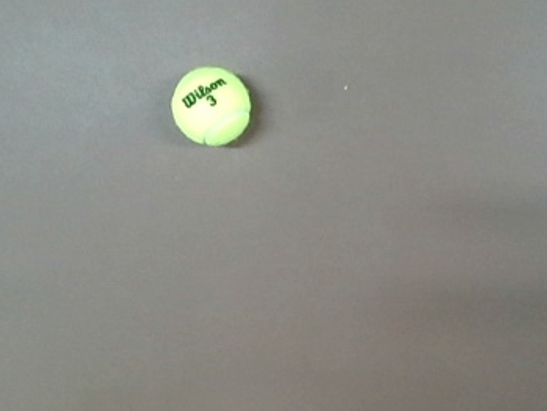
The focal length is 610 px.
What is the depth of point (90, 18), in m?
0.562
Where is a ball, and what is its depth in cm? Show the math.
Position in the image: (210, 104)
Edges: (210, 66), (210, 145)
Size in pixels = 145 - 66 = 79 px
Actual size ≈ 6.7 cm
Distance from the camera = focal length × actual size / size in pixels = 610 × 6.7 / 79 = 51.7 cm
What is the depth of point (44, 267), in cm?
60.6
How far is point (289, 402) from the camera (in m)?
0.635
